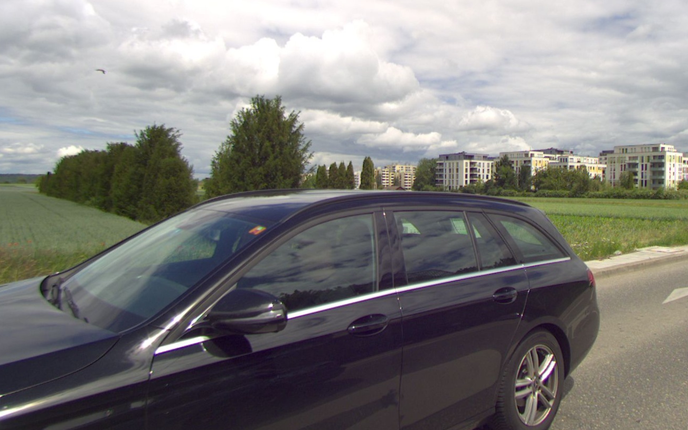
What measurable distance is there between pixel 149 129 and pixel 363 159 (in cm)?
1274

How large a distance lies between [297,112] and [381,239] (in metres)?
14.0

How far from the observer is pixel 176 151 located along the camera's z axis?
31.1 metres

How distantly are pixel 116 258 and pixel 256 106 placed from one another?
1545cm

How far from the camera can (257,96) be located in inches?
693

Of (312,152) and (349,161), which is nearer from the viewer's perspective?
(312,152)

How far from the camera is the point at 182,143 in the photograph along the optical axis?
3269cm

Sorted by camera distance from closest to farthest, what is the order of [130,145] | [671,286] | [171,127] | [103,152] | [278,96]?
1. [671,286]
2. [278,96]
3. [171,127]
4. [130,145]
5. [103,152]

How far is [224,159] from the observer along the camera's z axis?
69.6 feet

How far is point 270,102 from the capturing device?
1835cm

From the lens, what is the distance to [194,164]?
3104 cm

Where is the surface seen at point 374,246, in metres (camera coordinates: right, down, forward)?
(0.24, 0.24, 4.23)

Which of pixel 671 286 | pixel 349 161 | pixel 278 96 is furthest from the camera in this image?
pixel 349 161

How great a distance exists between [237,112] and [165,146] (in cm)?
1489

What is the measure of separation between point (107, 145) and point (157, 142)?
45.2 feet

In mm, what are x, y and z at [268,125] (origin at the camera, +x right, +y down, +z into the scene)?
(-2496, -2830, 17376)

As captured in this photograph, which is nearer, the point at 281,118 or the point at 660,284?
the point at 660,284

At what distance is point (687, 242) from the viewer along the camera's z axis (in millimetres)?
12416

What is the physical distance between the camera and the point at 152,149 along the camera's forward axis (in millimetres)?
31488

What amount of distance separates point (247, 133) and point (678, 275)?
13.0 m

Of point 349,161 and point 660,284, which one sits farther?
point 349,161

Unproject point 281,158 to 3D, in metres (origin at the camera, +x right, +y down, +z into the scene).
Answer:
(-2.09, -1.82, 17.47)

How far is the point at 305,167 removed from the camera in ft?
61.3
